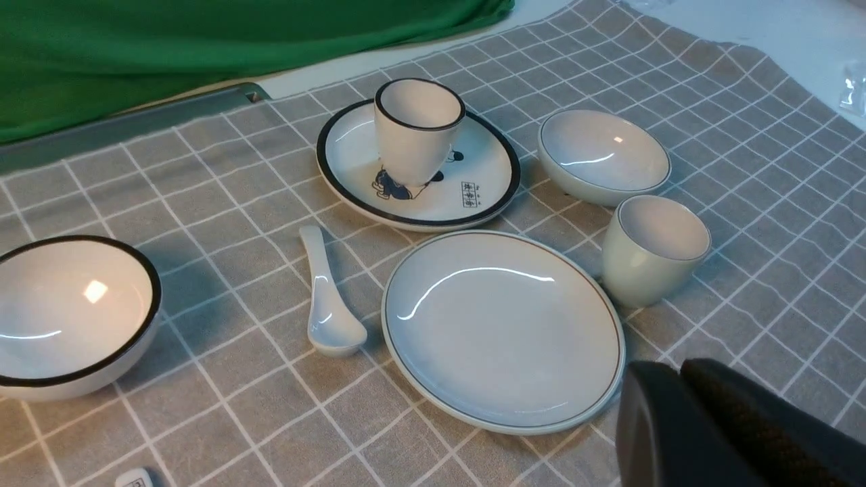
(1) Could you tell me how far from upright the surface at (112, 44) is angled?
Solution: 15 deg
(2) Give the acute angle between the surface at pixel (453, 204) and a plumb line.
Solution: 88 deg
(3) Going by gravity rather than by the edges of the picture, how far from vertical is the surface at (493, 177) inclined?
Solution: 67 deg
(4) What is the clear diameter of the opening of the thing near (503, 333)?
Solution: 16.5 cm
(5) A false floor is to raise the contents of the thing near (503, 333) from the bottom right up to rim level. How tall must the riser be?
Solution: 1.3 cm
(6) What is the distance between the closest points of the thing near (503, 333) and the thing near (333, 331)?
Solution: 1.3 cm
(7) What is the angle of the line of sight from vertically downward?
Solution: 44 deg
